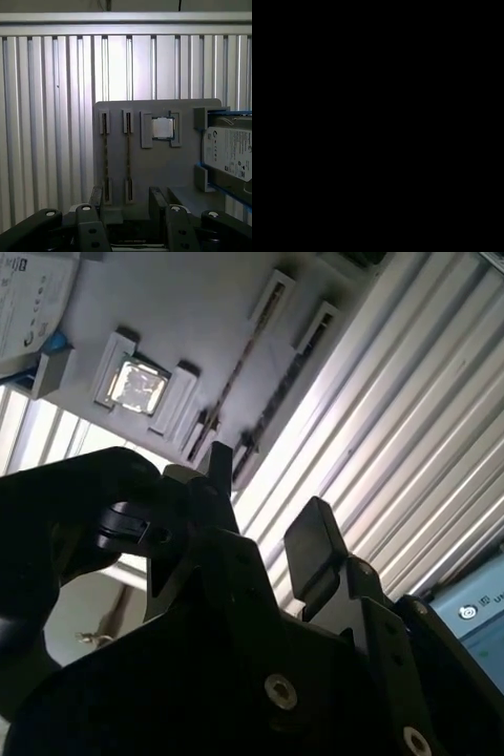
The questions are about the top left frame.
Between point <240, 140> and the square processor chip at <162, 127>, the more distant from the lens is the square processor chip at <162, 127>.
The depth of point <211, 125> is 0.310 meters.
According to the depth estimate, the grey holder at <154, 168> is 0.339 meters from the camera.
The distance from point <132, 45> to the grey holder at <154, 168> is 0.200 meters.
